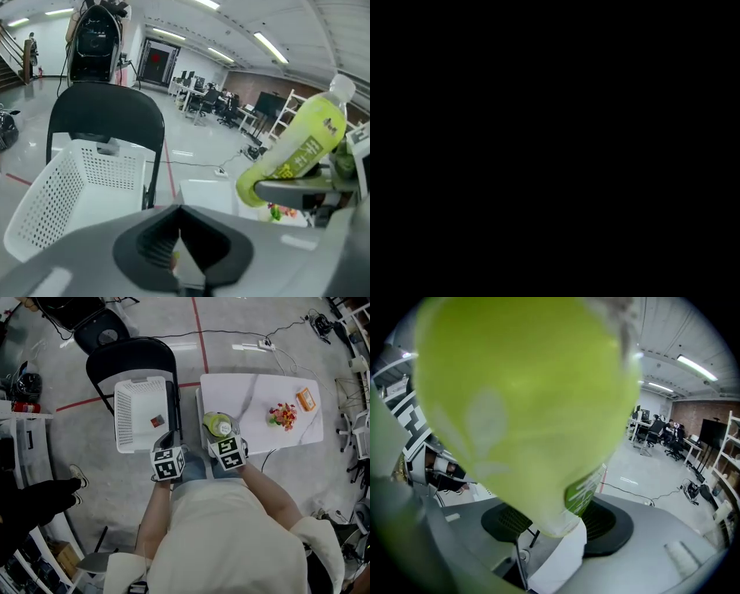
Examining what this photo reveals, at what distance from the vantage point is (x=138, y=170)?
1.242ft

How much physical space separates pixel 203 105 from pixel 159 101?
1741 millimetres

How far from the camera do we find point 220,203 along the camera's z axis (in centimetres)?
52.9

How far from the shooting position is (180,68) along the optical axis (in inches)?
188.02

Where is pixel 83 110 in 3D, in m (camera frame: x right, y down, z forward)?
(-0.337, -0.128, 0.294)

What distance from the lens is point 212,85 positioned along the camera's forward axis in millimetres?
3407

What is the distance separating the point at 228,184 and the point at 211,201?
0.210 metres

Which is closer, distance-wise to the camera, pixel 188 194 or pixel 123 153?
pixel 123 153

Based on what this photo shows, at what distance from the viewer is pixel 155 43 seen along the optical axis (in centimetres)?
414.2

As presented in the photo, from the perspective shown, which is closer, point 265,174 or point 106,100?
point 265,174

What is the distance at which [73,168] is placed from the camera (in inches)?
10.92

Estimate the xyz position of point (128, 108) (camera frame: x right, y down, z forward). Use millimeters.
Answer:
(-187, -135, 346)

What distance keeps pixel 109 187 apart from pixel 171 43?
6278 millimetres

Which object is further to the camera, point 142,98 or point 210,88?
point 210,88

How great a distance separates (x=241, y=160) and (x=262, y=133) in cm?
245.4

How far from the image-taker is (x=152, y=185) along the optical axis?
1.319ft

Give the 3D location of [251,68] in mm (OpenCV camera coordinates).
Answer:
(3096, -3610, 4232)

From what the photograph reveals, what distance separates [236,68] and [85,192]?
693.5 centimetres

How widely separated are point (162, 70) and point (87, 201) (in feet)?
19.846

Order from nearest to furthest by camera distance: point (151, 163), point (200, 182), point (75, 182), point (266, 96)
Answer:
point (75, 182), point (200, 182), point (151, 163), point (266, 96)

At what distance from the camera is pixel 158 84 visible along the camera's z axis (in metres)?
5.125

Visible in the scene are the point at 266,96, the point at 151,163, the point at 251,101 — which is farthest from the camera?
the point at 251,101

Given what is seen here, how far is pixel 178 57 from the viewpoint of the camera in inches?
177.81
